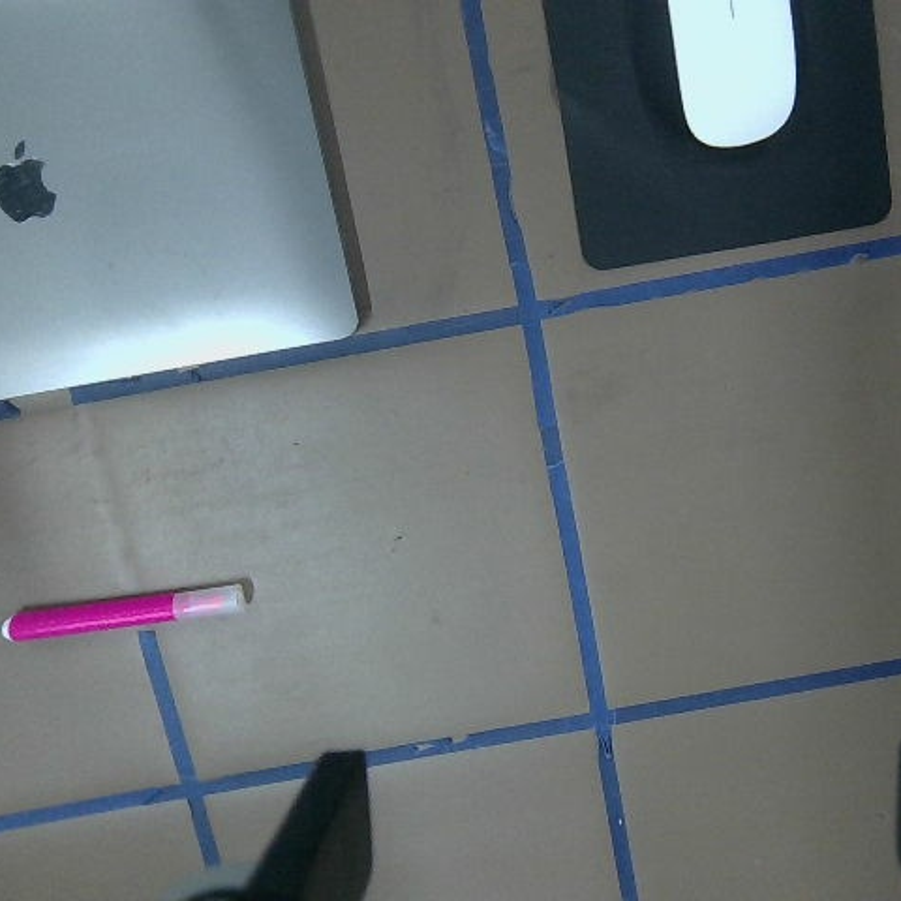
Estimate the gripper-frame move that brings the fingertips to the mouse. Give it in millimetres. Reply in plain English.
To get to the mouse: 71mm to the right, 227mm up and 301mm forward.
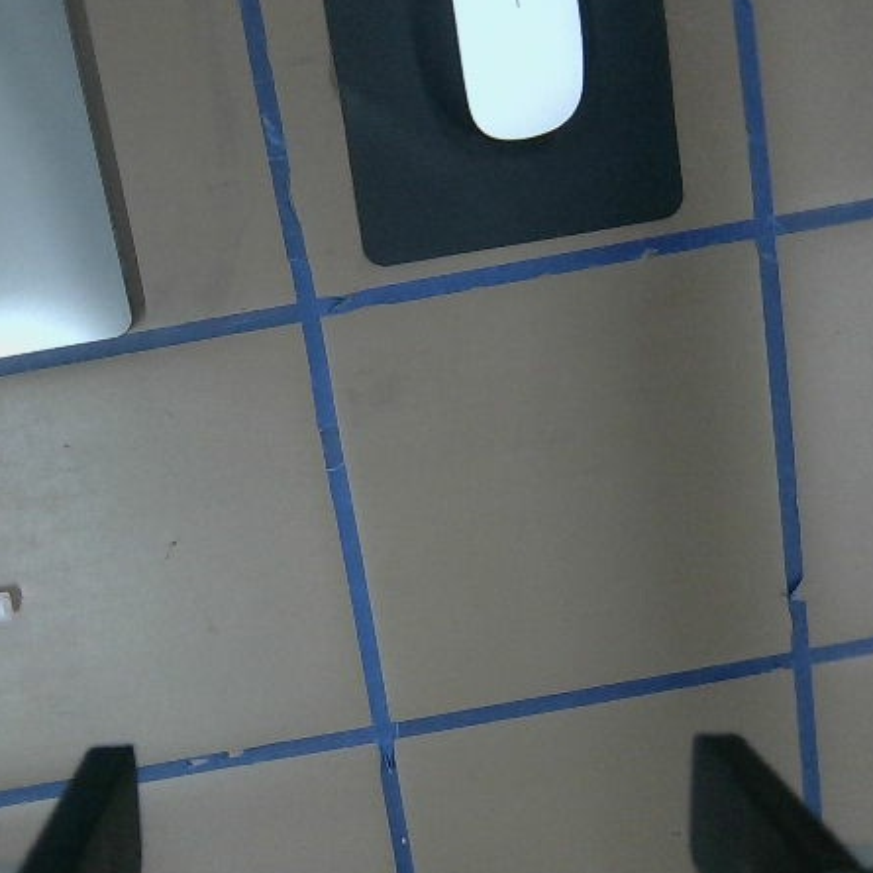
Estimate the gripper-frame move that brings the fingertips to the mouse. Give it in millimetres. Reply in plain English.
To get to the mouse: 70mm to the right, 229mm up and 306mm forward.
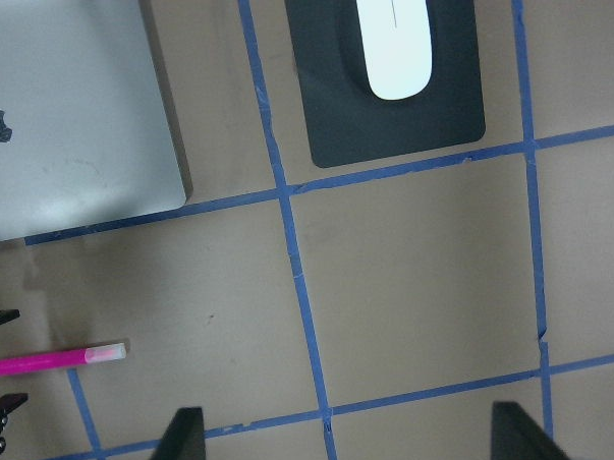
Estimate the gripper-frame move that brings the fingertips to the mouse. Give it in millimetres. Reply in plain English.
To get to the mouse: 62mm to the right, 219mm up and 280mm forward.
